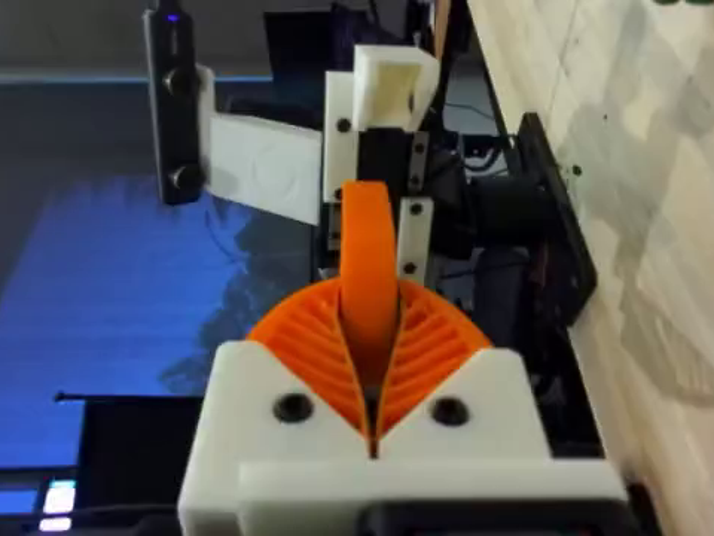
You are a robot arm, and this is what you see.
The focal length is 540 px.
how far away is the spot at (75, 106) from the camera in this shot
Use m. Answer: approximately 3.22 metres
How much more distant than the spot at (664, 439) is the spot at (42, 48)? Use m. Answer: approximately 2.83 metres
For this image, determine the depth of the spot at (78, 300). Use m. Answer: approximately 2.58 metres
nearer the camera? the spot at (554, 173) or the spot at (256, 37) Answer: the spot at (554, 173)
